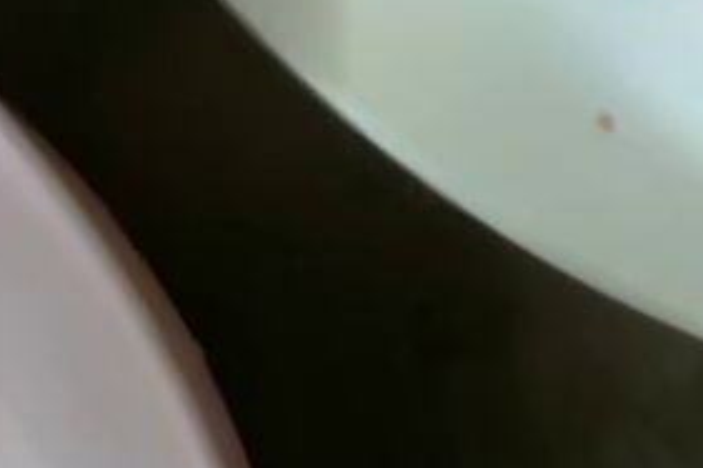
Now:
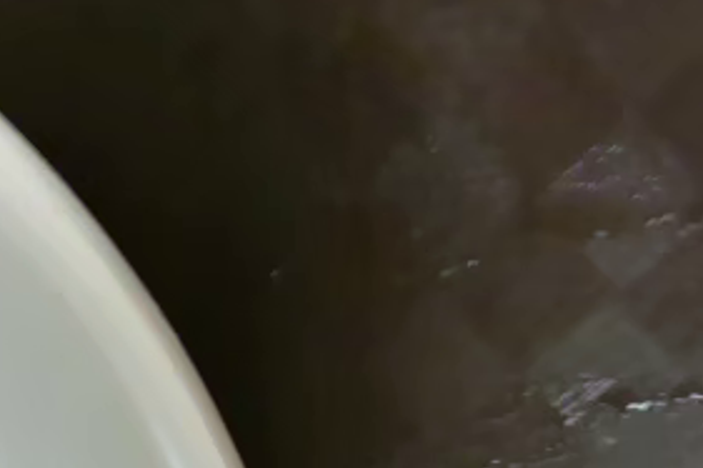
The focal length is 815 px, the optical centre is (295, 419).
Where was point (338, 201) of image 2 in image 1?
moved
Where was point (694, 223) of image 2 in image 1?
moved
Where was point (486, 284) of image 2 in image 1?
moved
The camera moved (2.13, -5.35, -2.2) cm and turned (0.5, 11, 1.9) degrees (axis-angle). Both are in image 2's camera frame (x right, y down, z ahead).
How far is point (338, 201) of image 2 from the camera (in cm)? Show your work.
Same point in image 1: it moved, so can't triangulate
Depth by eye ≈ 8.8 cm
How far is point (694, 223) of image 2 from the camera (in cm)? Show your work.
Same point in image 1: it moved, so can't triangulate
Depth by eye ≈ 8.3 cm
